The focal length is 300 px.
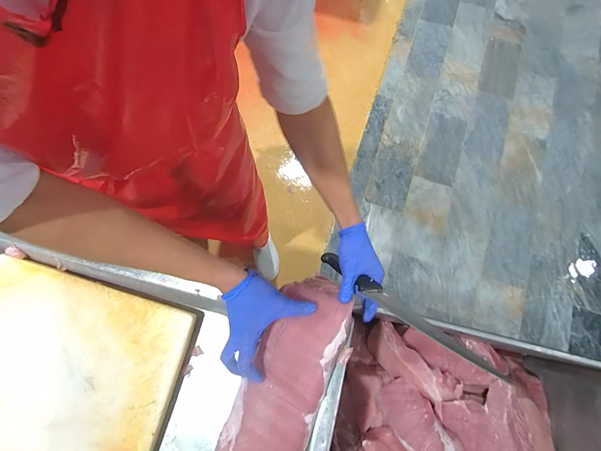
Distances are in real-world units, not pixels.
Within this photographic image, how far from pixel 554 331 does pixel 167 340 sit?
171.4cm

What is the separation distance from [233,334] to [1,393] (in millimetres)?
405

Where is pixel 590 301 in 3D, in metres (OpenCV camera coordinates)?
(1.396, 0.365, 1.423)

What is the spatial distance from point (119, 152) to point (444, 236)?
1.443 m

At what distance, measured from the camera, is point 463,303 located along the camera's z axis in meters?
1.354

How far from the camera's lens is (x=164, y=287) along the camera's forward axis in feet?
1.668

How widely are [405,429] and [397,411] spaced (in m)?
0.039

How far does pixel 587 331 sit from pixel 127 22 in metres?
1.985

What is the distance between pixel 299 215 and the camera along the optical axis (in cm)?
147.7

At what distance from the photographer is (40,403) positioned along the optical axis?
1.557 ft

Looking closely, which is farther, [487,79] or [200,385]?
[487,79]

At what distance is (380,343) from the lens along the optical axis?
84.0 cm

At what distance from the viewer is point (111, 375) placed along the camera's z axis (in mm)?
477

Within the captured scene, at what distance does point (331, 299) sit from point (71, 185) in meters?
0.367

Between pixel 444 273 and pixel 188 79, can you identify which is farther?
pixel 444 273

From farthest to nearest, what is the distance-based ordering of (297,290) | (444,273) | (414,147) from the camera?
(414,147), (444,273), (297,290)

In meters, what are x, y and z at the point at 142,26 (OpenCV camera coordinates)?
(-0.103, -0.129, 0.192)

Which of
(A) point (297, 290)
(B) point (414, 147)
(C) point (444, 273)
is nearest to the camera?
(A) point (297, 290)

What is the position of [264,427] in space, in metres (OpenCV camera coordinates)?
(-0.051, 0.288, 0.421)

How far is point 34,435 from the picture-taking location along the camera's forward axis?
46.3cm

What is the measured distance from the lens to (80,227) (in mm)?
313

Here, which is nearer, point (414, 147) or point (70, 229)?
point (70, 229)

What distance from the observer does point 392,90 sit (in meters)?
1.652
